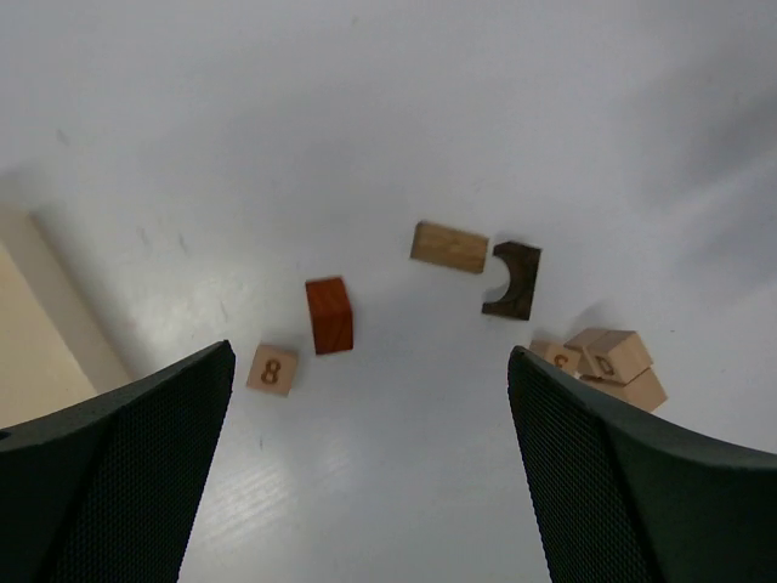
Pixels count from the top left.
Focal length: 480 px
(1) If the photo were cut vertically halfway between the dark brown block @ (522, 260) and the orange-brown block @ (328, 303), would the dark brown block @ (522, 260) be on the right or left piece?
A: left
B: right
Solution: B
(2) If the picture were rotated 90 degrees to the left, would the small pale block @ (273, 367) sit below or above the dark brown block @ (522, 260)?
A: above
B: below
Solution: B
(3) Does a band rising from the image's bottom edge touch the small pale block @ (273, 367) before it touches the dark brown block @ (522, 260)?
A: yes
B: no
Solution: A
